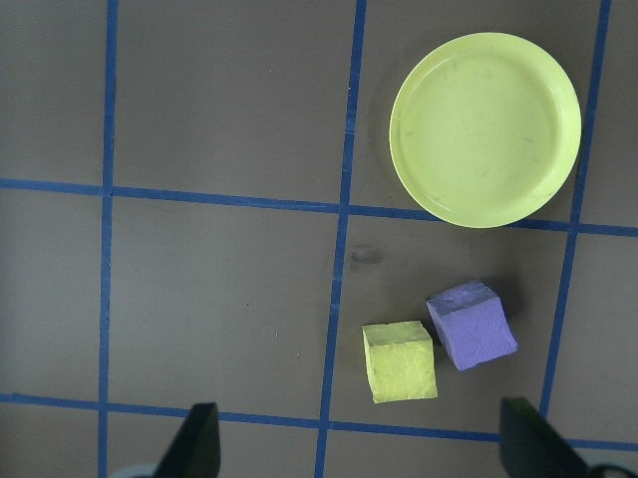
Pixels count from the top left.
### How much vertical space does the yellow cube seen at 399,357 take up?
6.2 cm

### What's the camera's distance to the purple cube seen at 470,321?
42.6 cm

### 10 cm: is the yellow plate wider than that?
Yes

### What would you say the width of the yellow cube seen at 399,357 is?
6.4 cm

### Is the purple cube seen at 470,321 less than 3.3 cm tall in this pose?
No

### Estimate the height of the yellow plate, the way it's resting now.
1.6 cm

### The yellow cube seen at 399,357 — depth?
43.4 cm

